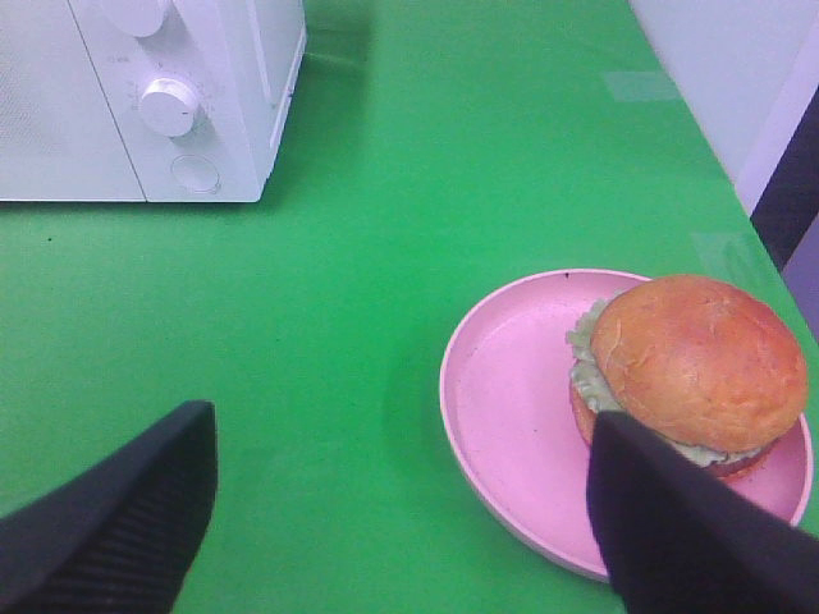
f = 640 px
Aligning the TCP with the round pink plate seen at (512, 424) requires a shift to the right.
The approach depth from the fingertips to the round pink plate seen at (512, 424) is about 9.4 inches.
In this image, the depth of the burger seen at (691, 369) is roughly 12.5 inches.
